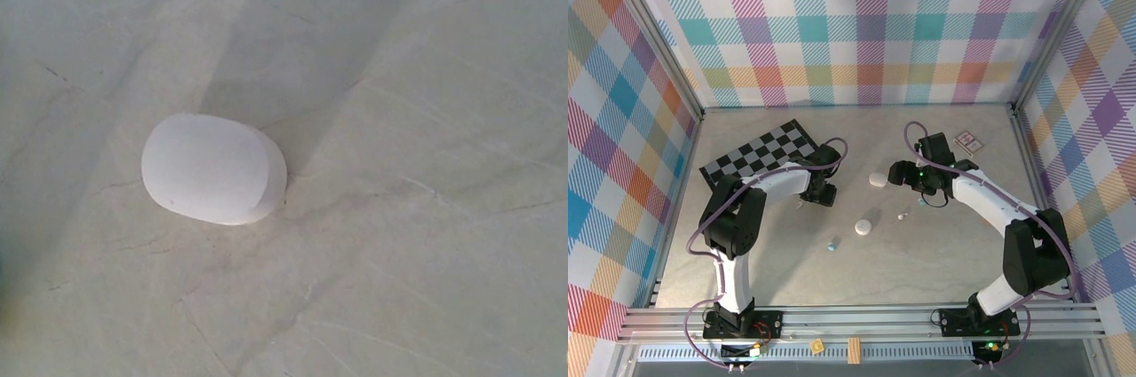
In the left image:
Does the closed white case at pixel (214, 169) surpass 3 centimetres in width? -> Yes.
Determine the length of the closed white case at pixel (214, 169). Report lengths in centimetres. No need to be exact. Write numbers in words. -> Six centimetres.
